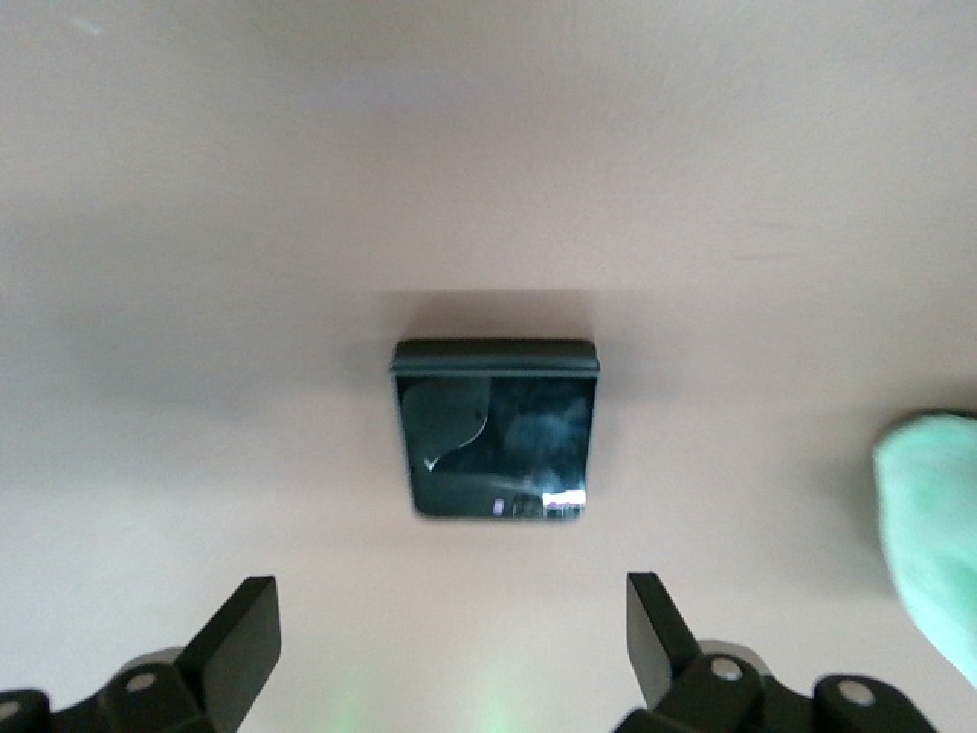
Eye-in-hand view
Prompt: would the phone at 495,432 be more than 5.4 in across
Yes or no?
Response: No

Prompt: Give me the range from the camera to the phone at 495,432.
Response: 21.8 cm from the camera.

